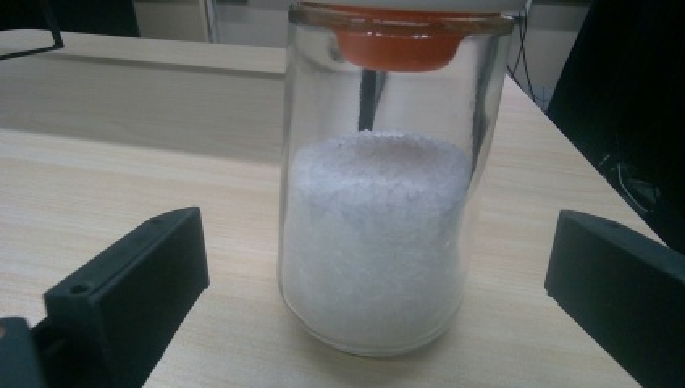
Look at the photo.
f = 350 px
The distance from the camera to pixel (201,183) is 200 mm.
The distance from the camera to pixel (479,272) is 150 mm.
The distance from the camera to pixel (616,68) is 1015 mm.
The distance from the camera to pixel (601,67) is 1054 mm.
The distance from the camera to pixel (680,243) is 971 mm.
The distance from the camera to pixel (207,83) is 363 mm.
